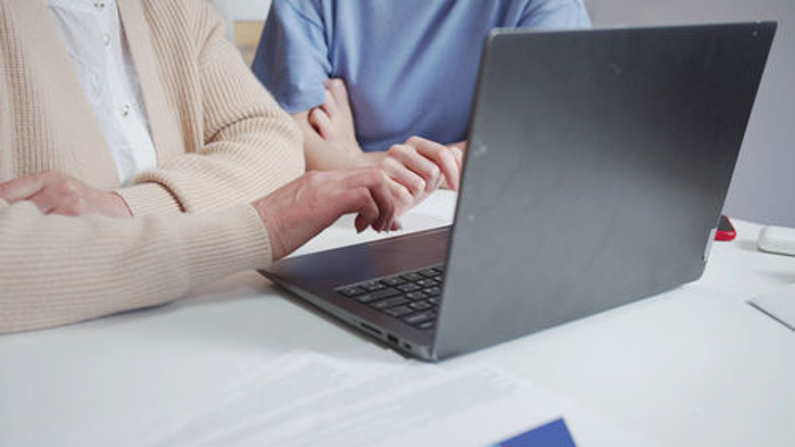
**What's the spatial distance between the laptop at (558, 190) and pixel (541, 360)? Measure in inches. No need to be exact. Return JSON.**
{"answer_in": 5}

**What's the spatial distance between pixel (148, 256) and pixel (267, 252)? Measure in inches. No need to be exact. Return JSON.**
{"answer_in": 4}

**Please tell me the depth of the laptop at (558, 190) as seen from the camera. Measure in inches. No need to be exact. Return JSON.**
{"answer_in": 27}

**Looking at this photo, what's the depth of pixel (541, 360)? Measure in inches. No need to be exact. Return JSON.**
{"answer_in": 28}

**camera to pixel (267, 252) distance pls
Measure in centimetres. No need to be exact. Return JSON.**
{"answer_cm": 81}

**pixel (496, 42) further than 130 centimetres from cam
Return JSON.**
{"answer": false}

